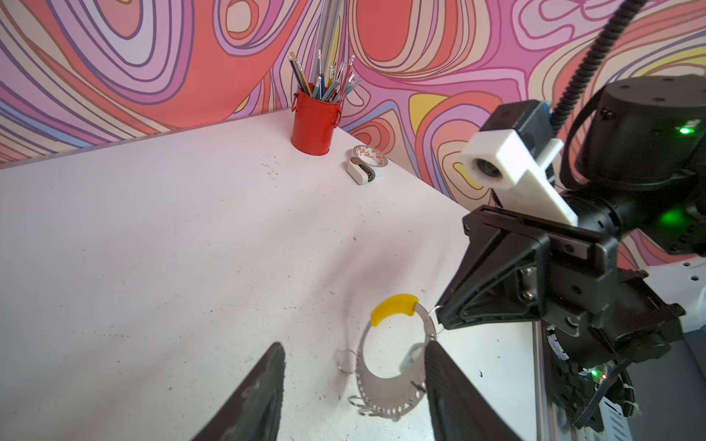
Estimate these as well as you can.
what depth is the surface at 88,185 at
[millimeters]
It's about 333 millimetres away.

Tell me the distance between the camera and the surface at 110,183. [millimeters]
I'd say 346 millimetres.

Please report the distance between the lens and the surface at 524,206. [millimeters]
The depth is 189 millimetres.

